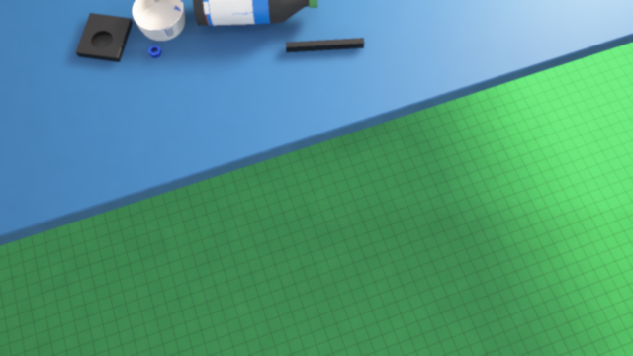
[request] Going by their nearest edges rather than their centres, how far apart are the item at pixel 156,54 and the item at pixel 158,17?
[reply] 1.2 cm
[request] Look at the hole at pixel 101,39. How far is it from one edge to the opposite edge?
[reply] 3.2 cm
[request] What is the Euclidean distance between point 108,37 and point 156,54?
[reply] 8.4 cm
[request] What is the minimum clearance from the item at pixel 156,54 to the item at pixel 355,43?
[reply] 18.4 cm
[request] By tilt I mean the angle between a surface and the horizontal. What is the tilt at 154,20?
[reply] 0°
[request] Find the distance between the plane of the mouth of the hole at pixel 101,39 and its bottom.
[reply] 0.9 cm
